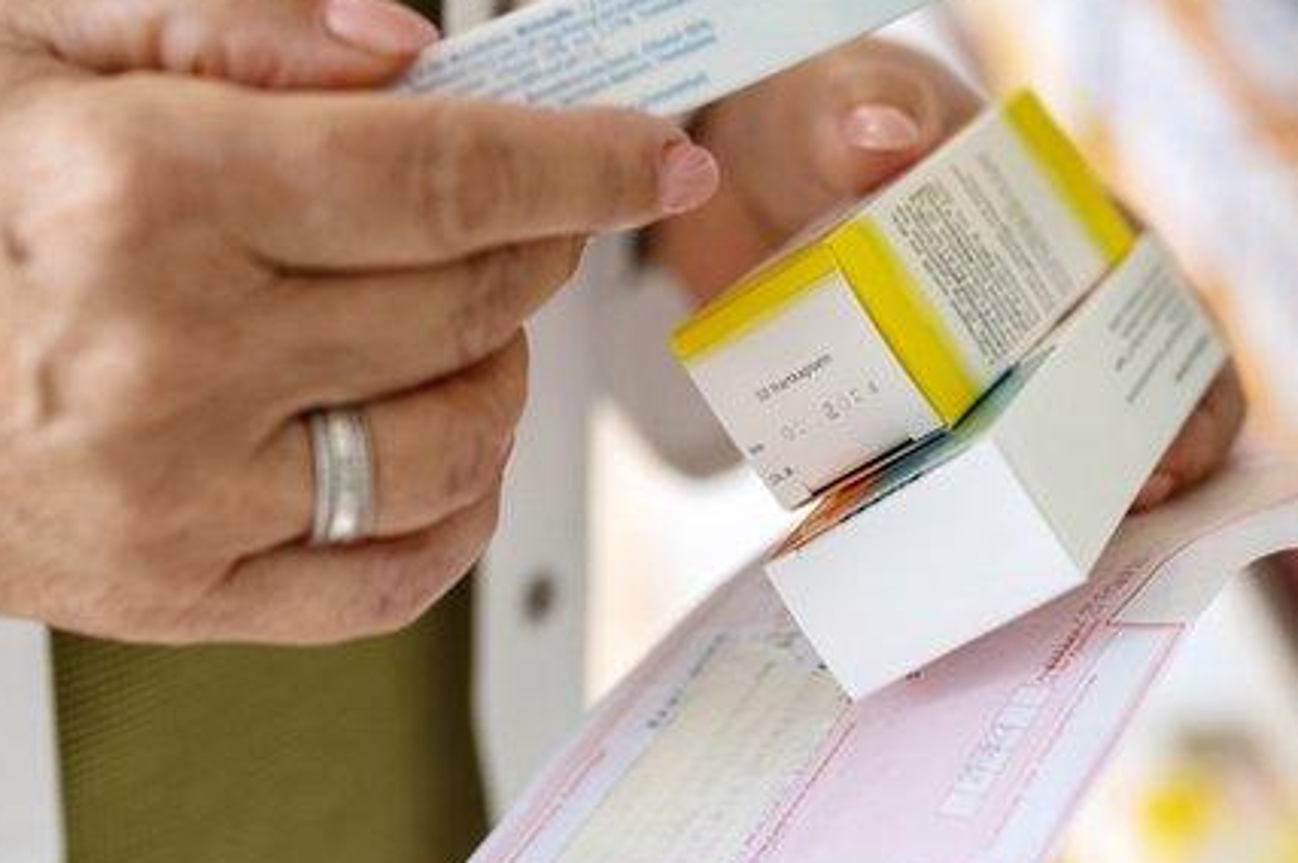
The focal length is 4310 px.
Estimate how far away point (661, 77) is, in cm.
60.4
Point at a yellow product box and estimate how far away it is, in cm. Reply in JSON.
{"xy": [907, 305], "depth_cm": 62.9}
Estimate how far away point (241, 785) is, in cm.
77.1
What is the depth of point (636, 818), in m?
0.626
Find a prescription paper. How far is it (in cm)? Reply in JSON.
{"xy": [876, 770], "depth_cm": 62.5}
